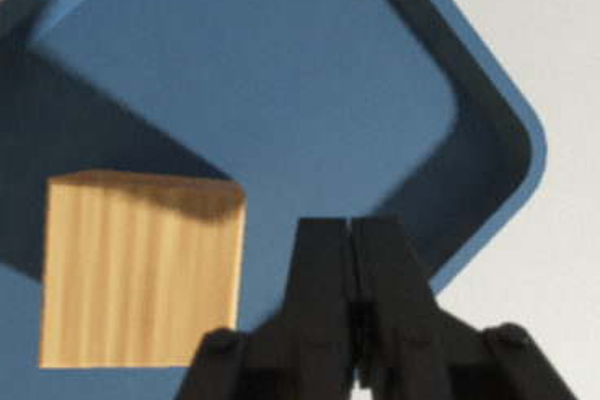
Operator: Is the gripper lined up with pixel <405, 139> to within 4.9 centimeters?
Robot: yes
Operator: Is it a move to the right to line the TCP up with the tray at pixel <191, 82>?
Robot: no
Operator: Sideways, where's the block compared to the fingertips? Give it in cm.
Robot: 5.7 centimeters left
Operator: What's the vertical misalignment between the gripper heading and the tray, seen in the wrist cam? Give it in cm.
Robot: 2.9 centimeters up
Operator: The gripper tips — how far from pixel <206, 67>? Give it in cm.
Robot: around 10.0 centimeters
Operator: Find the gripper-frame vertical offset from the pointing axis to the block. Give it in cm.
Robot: 0.7 centimeters down
